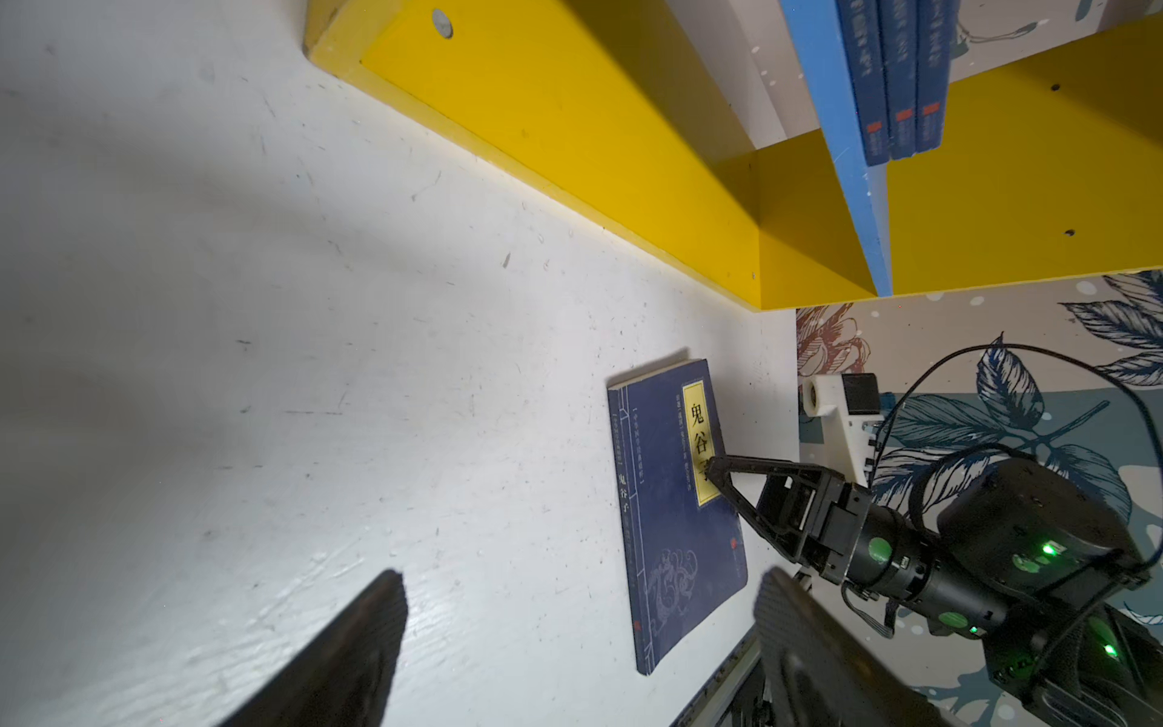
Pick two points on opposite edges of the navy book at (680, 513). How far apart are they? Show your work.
Actual size ≈ 19.6 cm
Opposite edges: (665, 368), (692, 629)
Size in pixels = √((692 − 665)² + (629 − 368)²) = 262 px
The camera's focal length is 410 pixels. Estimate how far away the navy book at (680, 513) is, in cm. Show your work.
Distance from the camera = focal length × actual size / size in pixels = 410 × 19.6 / 262 = 30.7 cm
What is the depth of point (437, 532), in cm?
16.8
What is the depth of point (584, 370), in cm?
24.9
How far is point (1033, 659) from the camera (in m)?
0.256
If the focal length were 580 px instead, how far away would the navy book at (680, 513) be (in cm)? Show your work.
Distance from the camera = focal length × actual size / size in pixels = 580 × 19.6 / 262 = 43.4 cm
